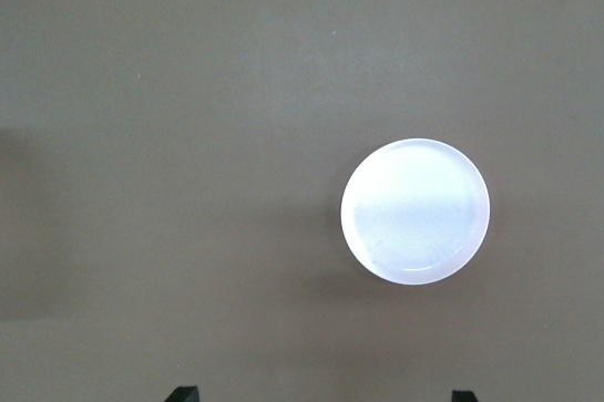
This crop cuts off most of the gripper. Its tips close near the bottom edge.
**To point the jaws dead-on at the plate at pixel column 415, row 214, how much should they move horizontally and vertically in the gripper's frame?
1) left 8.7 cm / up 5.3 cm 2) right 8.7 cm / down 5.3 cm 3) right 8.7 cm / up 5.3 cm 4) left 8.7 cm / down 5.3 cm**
3

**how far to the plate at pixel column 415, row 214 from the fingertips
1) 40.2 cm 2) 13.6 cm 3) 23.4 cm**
1

